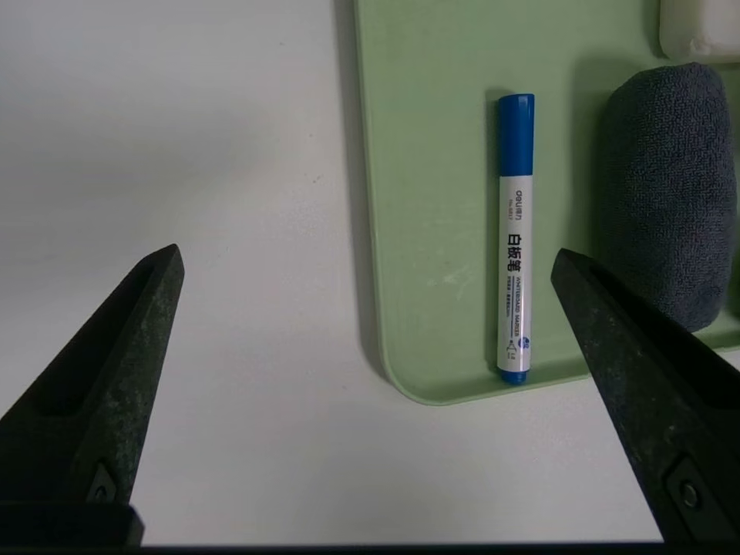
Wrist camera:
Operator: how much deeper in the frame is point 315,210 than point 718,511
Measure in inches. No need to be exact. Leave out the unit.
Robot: 6
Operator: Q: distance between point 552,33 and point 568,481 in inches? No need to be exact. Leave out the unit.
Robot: 10
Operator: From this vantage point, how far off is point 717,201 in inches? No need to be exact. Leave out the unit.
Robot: 9
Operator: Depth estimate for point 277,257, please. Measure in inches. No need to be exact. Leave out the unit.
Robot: 9
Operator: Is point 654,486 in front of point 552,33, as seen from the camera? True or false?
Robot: true
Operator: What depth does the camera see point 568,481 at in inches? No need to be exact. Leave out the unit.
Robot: 12
